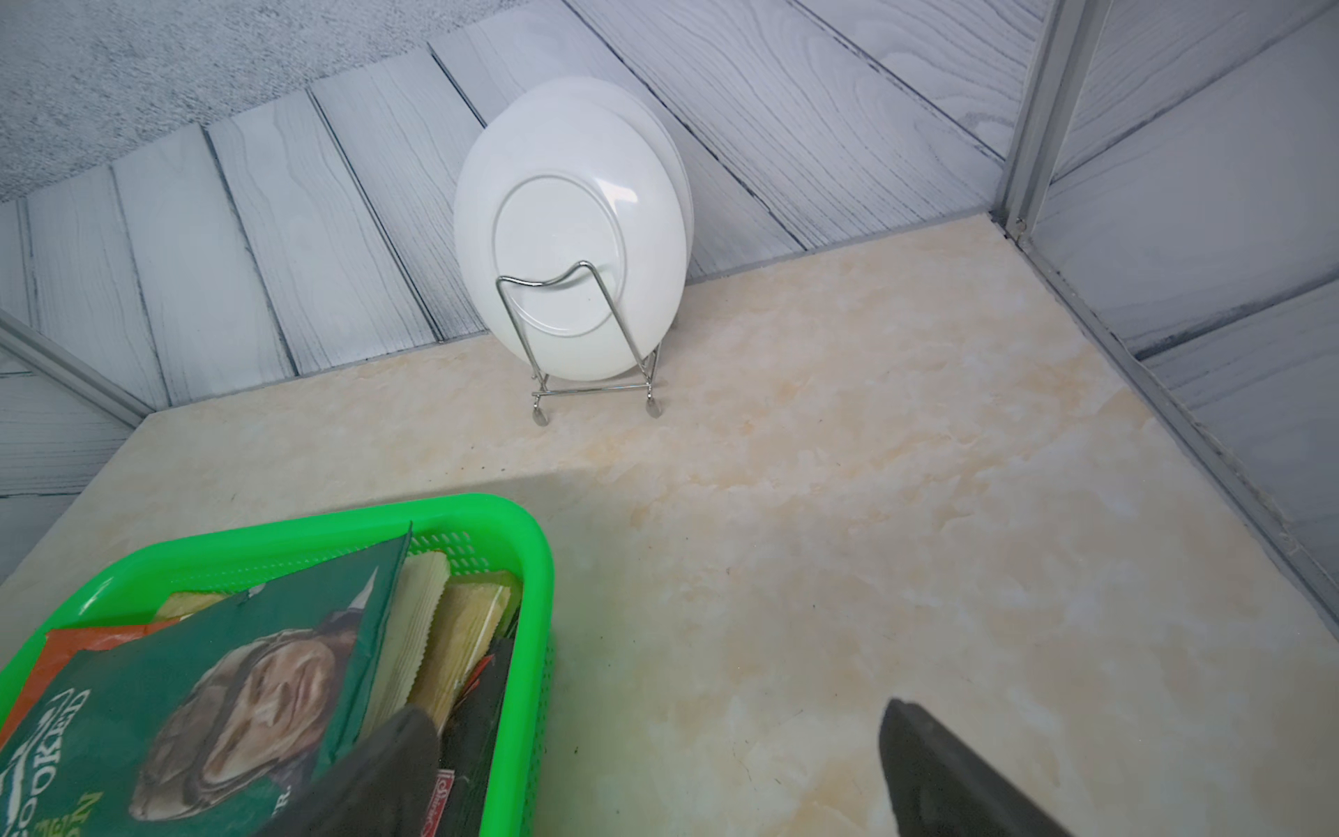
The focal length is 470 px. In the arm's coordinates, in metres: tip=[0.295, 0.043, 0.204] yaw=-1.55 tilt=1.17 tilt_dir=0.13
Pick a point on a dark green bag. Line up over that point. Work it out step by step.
Dark green bag: at (178, 730)
Spot straight below the gripper: (756, 803)
Gap right in the image ≈ -0.274 m
Gap up in the image ≈ 0.023 m
Image right, in the arm's axes = (cos(yaw), sin(yaw)) = (cos(-1.55), sin(-1.55)) = (0.021, -1.000)
Image up, in the arm's axes = (-sin(yaw), cos(yaw)) = (1.000, 0.021)
Move = gap right · image right + gap up · image up = -0.274 · (0.021, -1.000) + 0.023 · (1.000, 0.021) = (0.017, 0.274) m
Target = tip + move = (0.295, 0.043) + (0.017, 0.274) = (0.312, 0.317) m
Distance to move = √(0.017² + 0.274²) = 0.275 m
Lined up before moving (within 0.02 m)? 0.275 ≥ 0.02, so no
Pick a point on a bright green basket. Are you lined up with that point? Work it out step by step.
Bright green basket: at (485, 533)
Spot straight below the gripper: (756, 803)
Gap right in the image ≈ -0.139 m
Gap up in the image ≈ 0.118 m
Image right, in the arm's axes = (cos(yaw), sin(yaw)) = (cos(-1.55), sin(-1.55)) = (0.021, -1.000)
Image up, in the arm's axes = (-sin(yaw), cos(yaw)) = (1.000, 0.021)
Move = gap right · image right + gap up · image up = -0.139 · (0.021, -1.000) + 0.118 · (1.000, 0.021) = (0.115, 0.141) m
Target = tip + move = (0.295, 0.043) + (0.115, 0.141) = (0.410, 0.184) m
Distance to move = √(0.115² + 0.141²) = 0.182 m
Lined up (within 0.02 m)? 0.182 ≥ 0.02, so no
